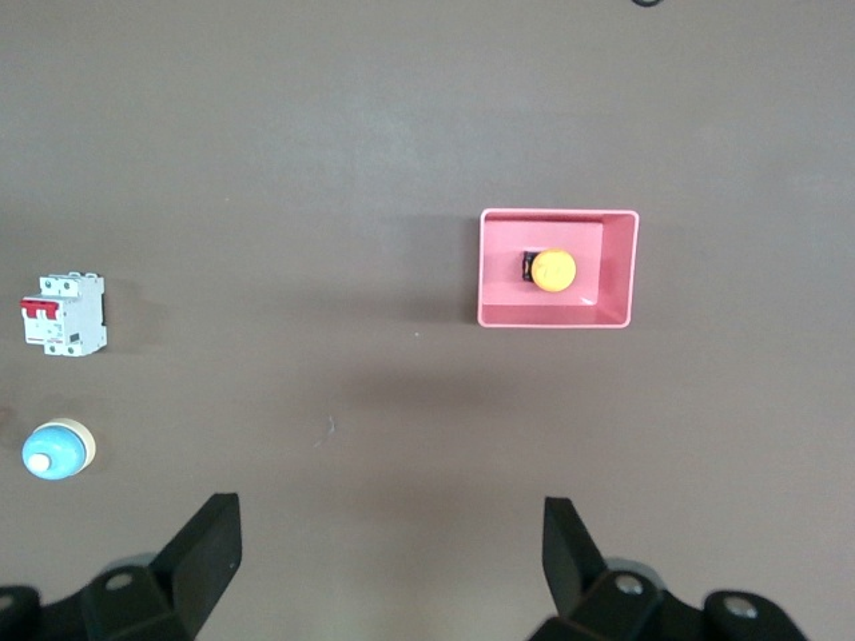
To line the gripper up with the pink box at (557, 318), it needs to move 13.9 cm right.
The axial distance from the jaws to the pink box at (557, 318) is 35.1 cm.
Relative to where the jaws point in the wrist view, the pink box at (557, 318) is 2.3 cm up.
